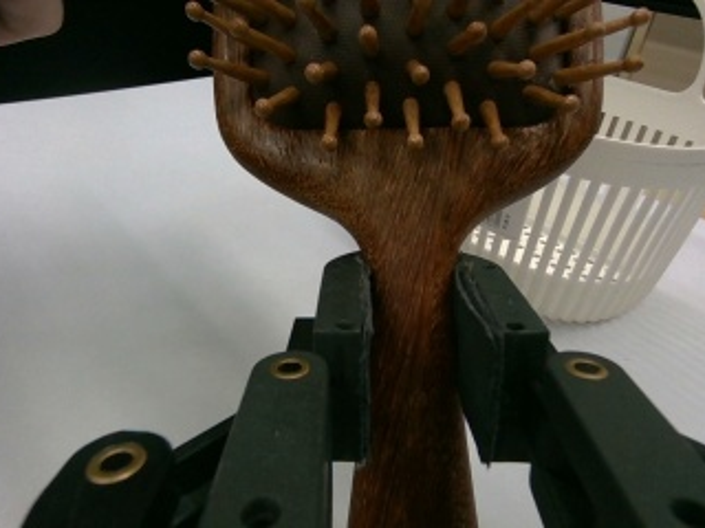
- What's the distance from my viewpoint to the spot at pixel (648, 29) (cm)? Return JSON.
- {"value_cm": 117.4}
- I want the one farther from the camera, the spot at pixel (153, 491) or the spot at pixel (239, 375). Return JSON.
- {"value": "spot at pixel (239, 375)"}
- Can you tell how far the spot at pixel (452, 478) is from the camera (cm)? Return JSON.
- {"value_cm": 7.9}
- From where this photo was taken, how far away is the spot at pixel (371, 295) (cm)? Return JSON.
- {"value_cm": 8.2}
